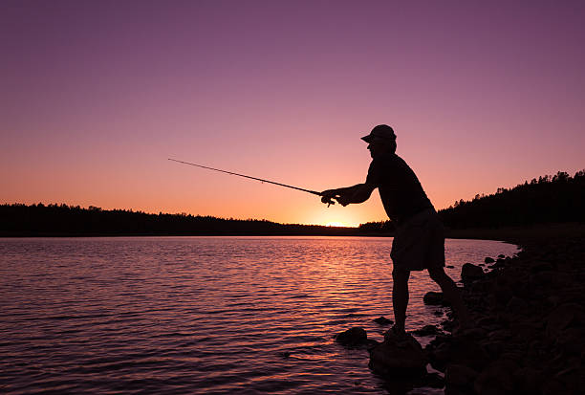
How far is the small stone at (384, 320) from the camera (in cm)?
875.8
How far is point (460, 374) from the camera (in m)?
4.828
